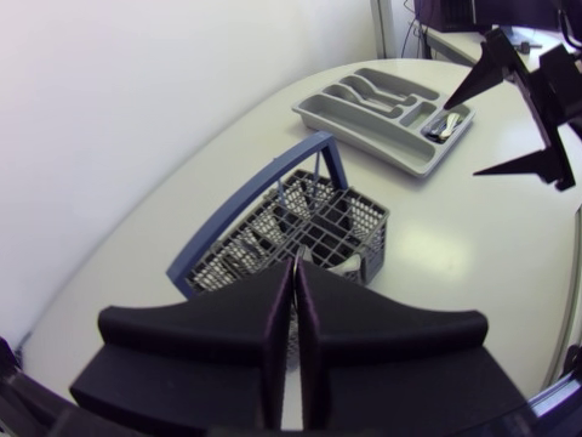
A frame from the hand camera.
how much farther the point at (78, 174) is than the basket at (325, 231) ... 18.9 centimeters
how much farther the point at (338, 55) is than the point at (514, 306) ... 71.6 centimeters
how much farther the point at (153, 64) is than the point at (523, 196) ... 14.9 centimeters
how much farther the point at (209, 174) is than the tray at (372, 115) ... 9.5 centimeters
